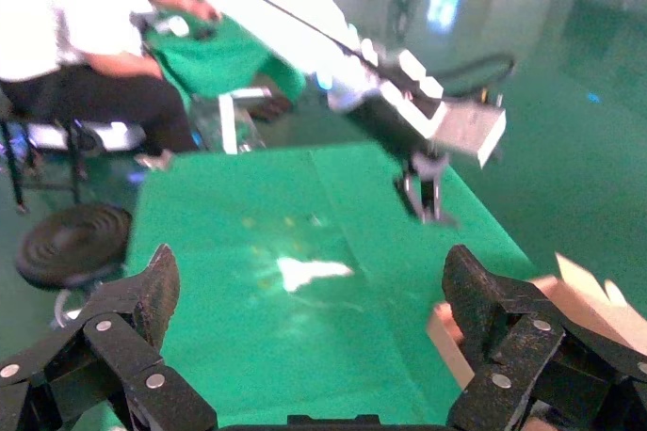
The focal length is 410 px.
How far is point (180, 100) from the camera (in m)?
1.59
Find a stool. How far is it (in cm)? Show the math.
Location: (72, 248)
Edges: (37, 286), (118, 209)
Span in the image = √((118 - 37)² + (286 - 209)²) = 112 px
True span ≈ 29.7 cm
Depth = focal length × true span / span in the image = 410 × 29.7 / 112 = 108.7 cm
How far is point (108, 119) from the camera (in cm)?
146.9
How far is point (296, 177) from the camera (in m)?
0.78
